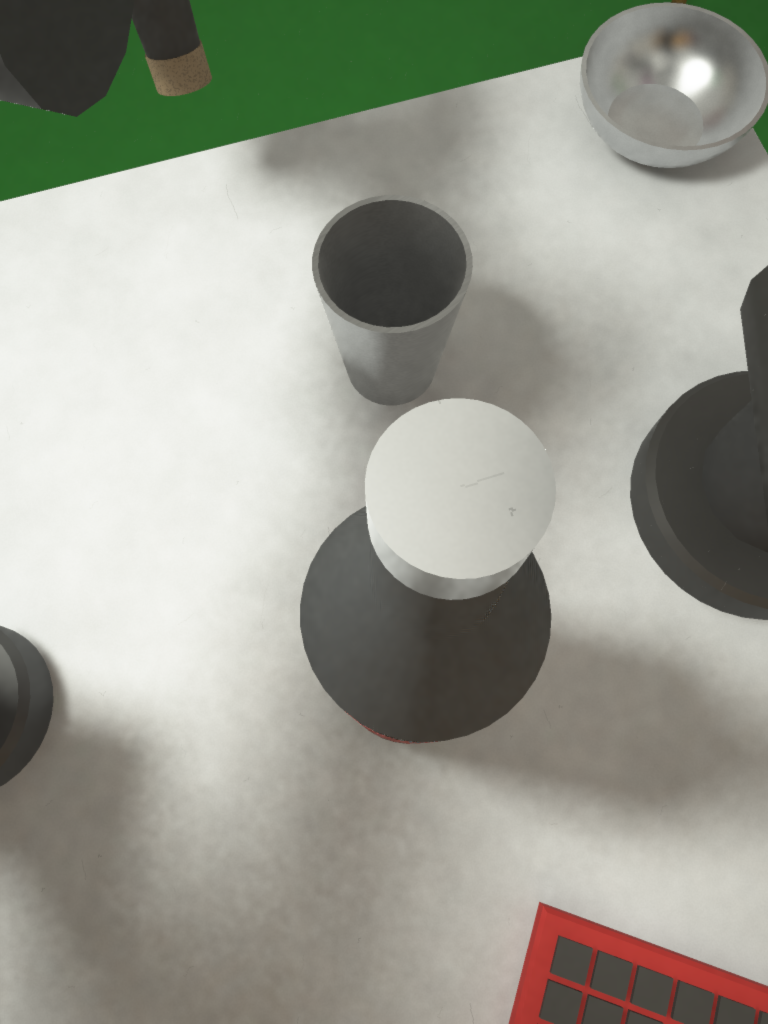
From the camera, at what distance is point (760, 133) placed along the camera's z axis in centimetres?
145.0

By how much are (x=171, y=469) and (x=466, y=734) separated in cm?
28.2

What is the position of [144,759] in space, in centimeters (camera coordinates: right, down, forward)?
(-12.5, 12.9, 39.3)

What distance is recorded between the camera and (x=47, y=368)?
46.1 cm

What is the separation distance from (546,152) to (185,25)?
0.805ft

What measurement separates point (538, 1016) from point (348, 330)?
33.0 centimetres

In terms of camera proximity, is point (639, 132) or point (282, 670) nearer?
point (282, 670)

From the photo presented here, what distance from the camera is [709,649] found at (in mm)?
409

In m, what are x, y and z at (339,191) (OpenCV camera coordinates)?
(-0.029, -0.211, 0.498)

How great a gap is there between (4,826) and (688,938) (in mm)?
344

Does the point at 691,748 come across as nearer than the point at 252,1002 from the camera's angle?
No

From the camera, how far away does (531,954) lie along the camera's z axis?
35.5 centimetres

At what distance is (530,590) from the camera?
8.10 inches

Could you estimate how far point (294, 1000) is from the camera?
361 mm

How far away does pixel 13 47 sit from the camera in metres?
0.164

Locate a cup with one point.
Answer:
(392,286)

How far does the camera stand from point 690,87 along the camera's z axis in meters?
0.513

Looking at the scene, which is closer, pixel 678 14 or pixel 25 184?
pixel 678 14
